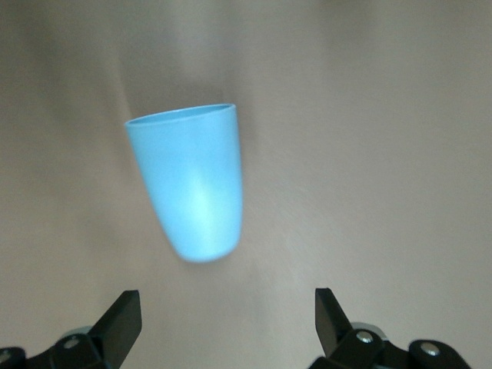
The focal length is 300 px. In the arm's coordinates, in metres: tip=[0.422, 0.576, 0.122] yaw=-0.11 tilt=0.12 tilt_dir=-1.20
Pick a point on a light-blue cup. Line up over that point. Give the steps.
Light-blue cup: at (187, 151)
Spot straight below the gripper: (228, 242)
Gap right in the picture ≈ -0.025 m
Gap up in the picture ≈ 0.074 m
Picture right, in the arm's axes = (cos(yaw), sin(yaw)) = (cos(-0.11), sin(-0.11)) = (0.994, -0.110)
Picture up, in the arm's axes = (-sin(yaw), cos(yaw)) = (0.110, 0.994)
Move = gap right · picture right + gap up · picture up = -0.025 · (0.994, -0.110) + 0.074 · (0.110, 0.994) = (-0.017, 0.076) m
Target = tip + move = (0.422, 0.576) + (-0.017, 0.076) = (0.405, 0.652) m
Distance to move = √((-0.017)² + 0.076²) = 0.078 m
Lined up to begin with (within 0.02 m)? 0.078 ≥ 0.02, so no
